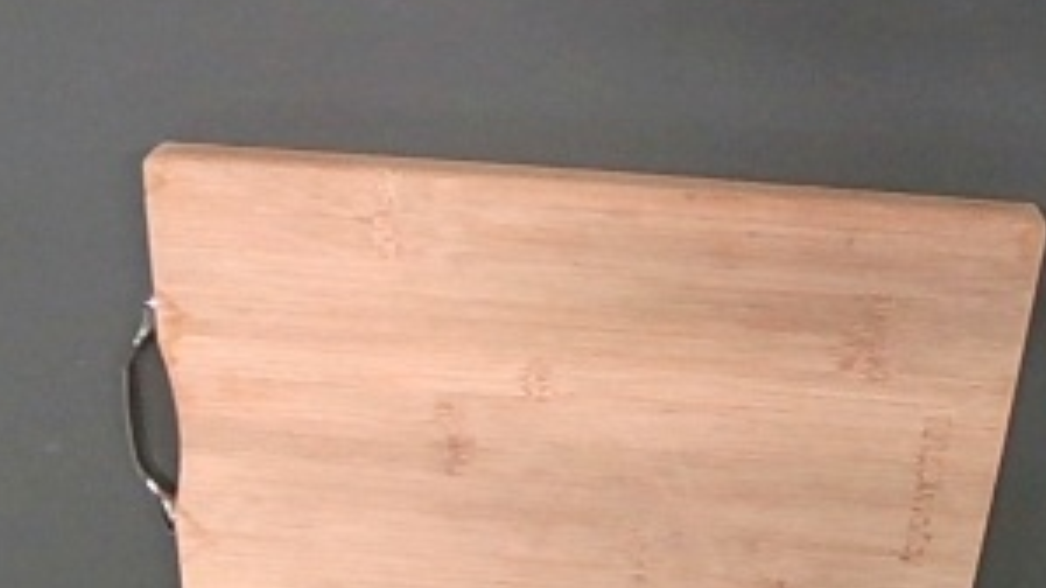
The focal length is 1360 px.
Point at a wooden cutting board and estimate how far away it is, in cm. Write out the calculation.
Pixel: (533, 432)
Opposite edges: (176, 406), (996, 466)
Span in pixels = sqrt((996 - 176)**2 + (466 - 406)**2) = 822 px
True span ~ 32.3 cm
Depth = focal length * true span / span in pixels = 1360 * 32.3 / 822 = 53.4 cm
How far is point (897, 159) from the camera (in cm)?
48.9
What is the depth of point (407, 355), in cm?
52.3
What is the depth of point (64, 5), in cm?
49.1
